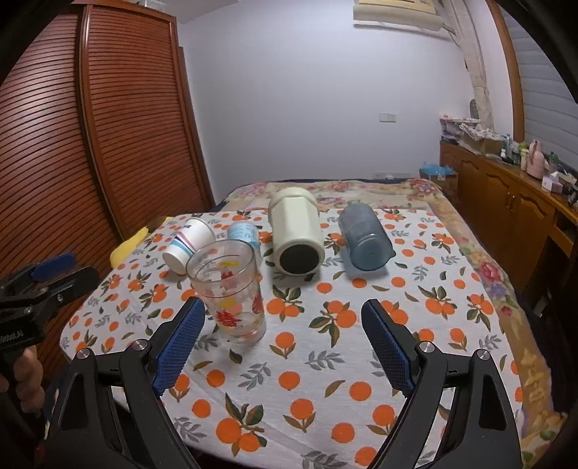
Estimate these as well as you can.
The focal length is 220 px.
How far from the striped paper cup at x=188, y=243 is the blue label at x=245, y=232, in mm? Answer: 99
Compute the depth of the blue-grey cup at x=365, y=236 in camera coordinates. Use mm. Answer: 281
What's nearer the camera in this picture, the surface at x=111, y=160 or the cream faceted tumbler at x=296, y=231? Answer: cream faceted tumbler at x=296, y=231
Find the depth of the striped paper cup at x=188, y=243. Use mm. Answer: 339
